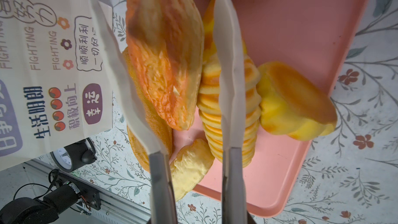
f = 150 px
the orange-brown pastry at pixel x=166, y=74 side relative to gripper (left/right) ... Left.
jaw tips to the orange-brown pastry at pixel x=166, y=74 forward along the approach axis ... 0.066 m.
